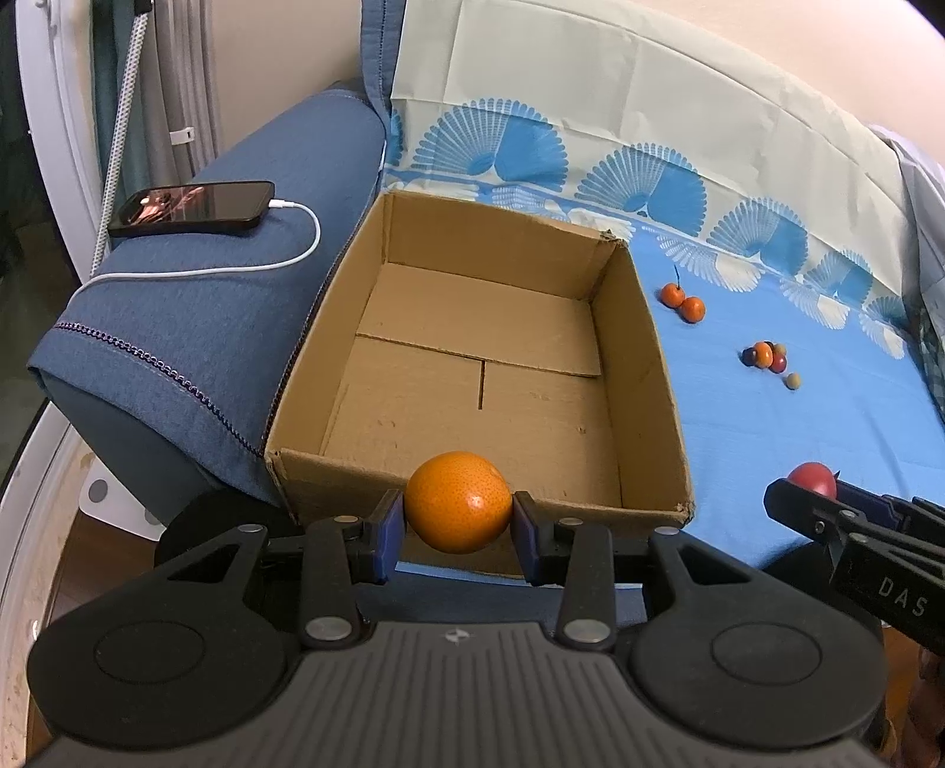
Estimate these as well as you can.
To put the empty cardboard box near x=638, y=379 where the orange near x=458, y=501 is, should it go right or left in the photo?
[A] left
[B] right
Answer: A
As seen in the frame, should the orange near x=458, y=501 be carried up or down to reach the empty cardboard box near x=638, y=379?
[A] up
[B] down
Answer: A
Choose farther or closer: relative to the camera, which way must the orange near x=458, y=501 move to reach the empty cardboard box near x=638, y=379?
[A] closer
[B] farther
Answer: B
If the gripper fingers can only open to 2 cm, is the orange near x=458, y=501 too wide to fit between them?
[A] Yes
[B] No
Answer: A
